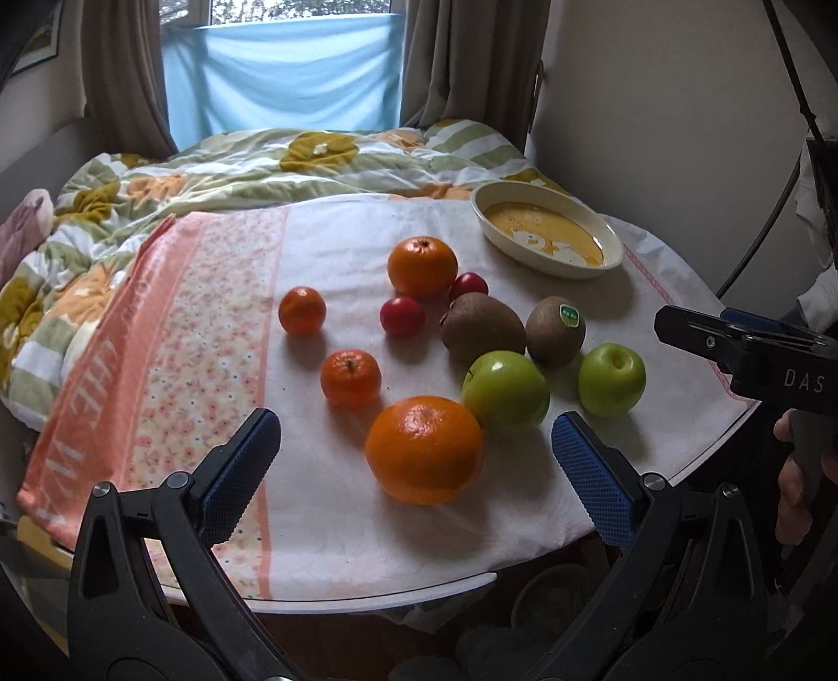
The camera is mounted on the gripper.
1. Flicking between left and right images of a stereo camera here, which would appear to jump less: the large orange near column 423, row 448 or the small red fruit near column 403, row 315? Format: JSON
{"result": "the small red fruit"}
2. If the screen darkens row by row starting at the top, which of the large orange near column 423, row 448 or the small red fruit near column 403, row 315 goes dark first? Format: JSON
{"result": "the small red fruit"}
